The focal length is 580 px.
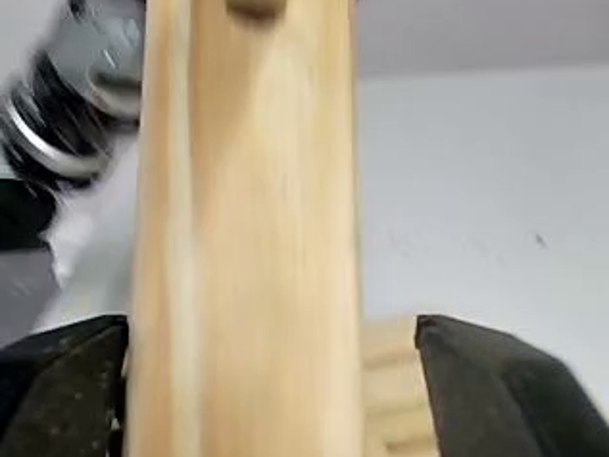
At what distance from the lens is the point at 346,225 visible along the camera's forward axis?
97 mm

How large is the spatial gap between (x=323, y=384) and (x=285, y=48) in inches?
2.34

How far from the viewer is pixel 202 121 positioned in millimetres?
100

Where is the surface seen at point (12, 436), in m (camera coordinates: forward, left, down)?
(0.061, 0.032, 0.023)

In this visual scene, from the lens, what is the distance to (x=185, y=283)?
89 mm

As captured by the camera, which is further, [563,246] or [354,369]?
[563,246]

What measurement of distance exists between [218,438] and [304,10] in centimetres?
7.7

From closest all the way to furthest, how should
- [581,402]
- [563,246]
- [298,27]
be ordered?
[581,402] → [298,27] → [563,246]

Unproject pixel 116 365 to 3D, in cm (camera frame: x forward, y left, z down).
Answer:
(9.2, 3.1, 2.2)

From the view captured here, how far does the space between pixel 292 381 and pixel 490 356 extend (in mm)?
29

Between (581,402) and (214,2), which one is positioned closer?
(581,402)

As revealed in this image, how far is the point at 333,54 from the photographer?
0.108m

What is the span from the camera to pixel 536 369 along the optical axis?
76mm

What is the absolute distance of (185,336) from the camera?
8.6 cm

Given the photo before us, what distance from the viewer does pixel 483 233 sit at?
0.497 m

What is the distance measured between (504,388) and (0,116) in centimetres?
37.0

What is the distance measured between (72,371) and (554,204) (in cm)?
52.2

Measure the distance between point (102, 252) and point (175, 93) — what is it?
1.439ft

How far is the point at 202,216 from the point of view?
94 millimetres

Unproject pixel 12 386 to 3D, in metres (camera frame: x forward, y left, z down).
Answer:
(0.067, 0.035, 0.019)

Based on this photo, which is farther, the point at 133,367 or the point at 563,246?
the point at 563,246

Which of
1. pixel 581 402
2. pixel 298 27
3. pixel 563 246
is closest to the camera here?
pixel 581 402

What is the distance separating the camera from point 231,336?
8.7 cm
